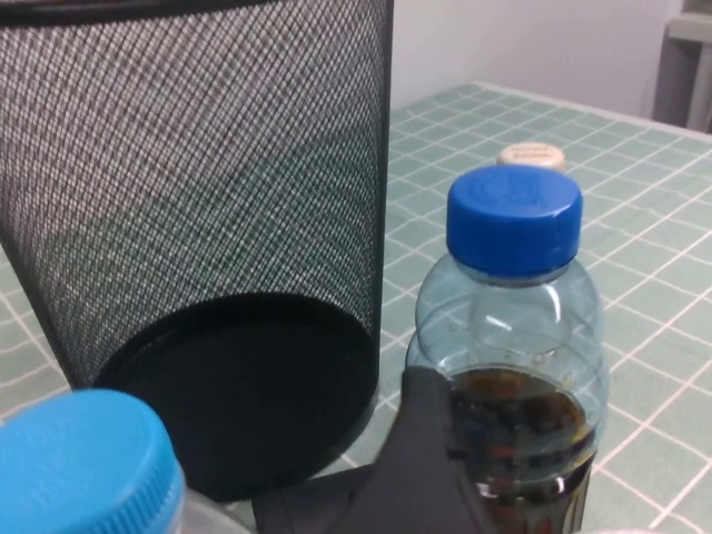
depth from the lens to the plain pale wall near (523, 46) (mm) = 1018
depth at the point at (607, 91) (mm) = 1207
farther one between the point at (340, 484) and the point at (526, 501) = point at (340, 484)
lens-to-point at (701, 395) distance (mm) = 417
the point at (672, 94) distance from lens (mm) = 1355
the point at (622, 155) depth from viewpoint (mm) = 715
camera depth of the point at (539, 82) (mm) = 1075
